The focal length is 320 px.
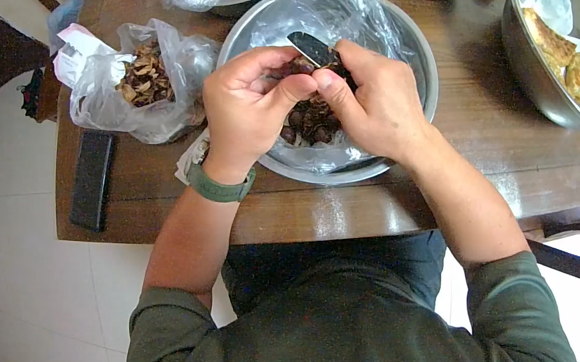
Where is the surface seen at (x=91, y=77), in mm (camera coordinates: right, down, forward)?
(-268, -137, 346)

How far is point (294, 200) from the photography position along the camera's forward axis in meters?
0.42

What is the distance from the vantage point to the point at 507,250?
0.30m

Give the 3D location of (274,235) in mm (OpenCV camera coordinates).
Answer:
(-22, 74, 426)

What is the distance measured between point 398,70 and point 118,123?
1.048 feet

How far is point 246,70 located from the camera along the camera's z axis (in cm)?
24.5

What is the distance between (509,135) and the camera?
1.294 ft

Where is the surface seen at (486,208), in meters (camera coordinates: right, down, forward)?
(0.214, 0.032, 0.296)

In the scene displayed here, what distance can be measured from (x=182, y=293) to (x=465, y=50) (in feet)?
1.78

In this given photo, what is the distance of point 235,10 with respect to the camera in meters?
0.44

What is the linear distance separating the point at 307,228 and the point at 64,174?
0.45m

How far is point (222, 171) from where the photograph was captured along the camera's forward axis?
0.971ft

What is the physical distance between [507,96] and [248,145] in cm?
41.4

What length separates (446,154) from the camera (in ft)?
0.92

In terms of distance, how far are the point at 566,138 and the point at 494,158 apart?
186mm

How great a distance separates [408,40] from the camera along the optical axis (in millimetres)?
358

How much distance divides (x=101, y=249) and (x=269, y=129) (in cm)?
150.8

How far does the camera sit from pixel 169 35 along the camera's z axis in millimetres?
359
